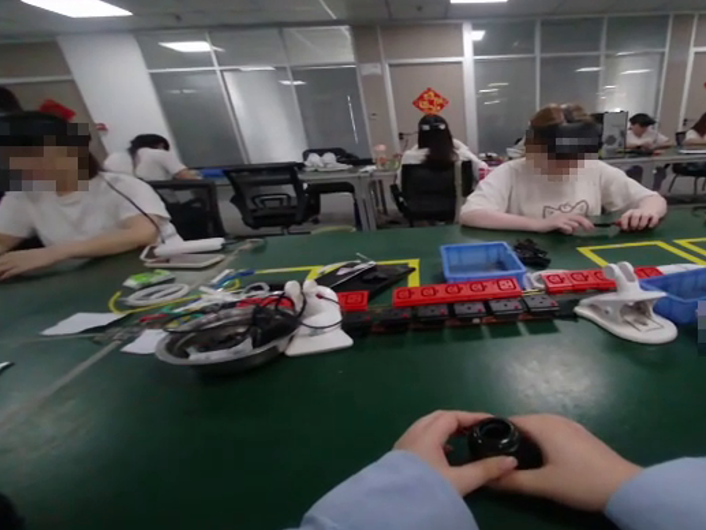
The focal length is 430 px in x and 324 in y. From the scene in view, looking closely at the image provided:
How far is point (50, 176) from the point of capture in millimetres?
1324

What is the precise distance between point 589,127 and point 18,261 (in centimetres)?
150.7

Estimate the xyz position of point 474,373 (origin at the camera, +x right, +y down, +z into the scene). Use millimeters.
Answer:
(142, 169, 492)

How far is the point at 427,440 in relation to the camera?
1.074ft

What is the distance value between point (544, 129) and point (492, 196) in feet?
0.906

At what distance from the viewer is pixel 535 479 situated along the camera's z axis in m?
0.298

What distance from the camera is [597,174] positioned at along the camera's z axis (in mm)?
1117

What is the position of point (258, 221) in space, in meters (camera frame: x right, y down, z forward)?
(-0.597, -0.390, 3.035)

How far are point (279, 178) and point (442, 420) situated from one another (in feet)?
10.765

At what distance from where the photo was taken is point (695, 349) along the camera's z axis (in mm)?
455

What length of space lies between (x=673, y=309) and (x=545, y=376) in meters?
0.233

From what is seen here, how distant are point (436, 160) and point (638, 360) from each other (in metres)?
2.035

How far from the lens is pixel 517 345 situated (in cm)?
52.7

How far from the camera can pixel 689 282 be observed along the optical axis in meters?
0.567

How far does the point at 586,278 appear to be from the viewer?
599 mm

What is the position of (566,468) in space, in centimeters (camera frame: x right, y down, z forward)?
(15.2, 19.6, 29.1)

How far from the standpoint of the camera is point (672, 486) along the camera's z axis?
0.250 metres
